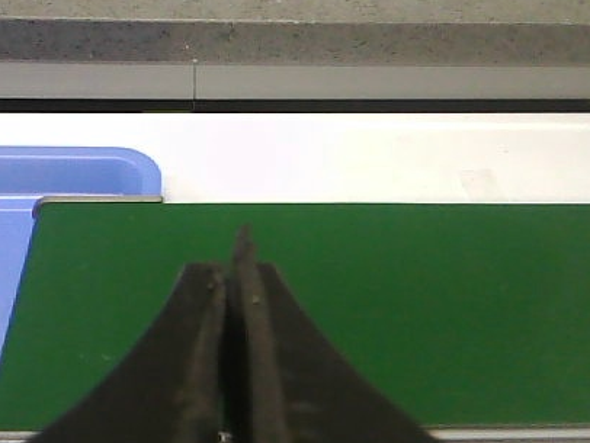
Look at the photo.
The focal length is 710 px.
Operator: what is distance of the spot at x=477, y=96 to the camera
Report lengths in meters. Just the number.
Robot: 0.644
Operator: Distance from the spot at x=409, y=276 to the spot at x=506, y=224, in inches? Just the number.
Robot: 3.1
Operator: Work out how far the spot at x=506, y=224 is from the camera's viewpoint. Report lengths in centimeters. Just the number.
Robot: 45.3
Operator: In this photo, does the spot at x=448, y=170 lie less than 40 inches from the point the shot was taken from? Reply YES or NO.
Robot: YES
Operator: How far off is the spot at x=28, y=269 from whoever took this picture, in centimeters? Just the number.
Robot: 39.5
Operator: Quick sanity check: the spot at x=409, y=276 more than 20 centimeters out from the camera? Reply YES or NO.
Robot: YES
